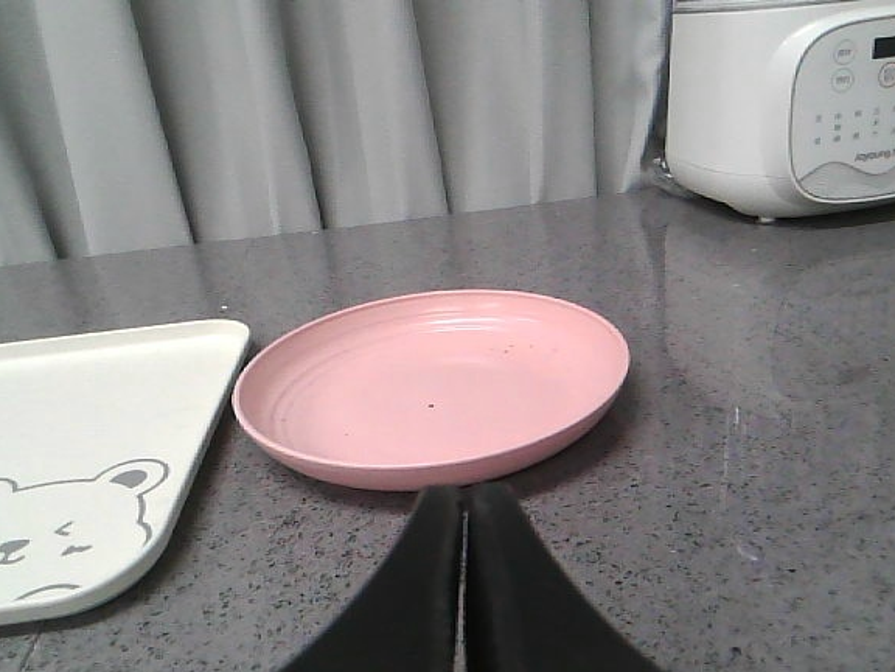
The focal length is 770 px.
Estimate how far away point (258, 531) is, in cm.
32.1
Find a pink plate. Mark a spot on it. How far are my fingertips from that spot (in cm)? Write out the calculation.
Where the fingertips would meet: pixel (468, 543), depth ≈ 12.0 cm
Pink plate: pixel (452, 388), depth ≈ 41.0 cm
Ahead = object depth - fingertip depth = 41.0 - 12.0 = 29.0 cm
Right of the fingertips ≈ -0.8 cm
Down from the fingertips ≈ -1.1 cm
Distance = √(ahead² + right² + down²) = √(29.0² + (-0.8)² + (-1.1)²) = 29.0 cm
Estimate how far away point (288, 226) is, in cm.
77.8
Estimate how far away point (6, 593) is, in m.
0.29
